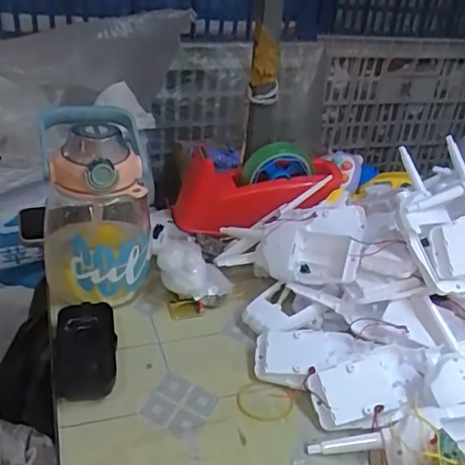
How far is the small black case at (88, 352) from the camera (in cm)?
49.0
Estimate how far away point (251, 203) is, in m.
0.607
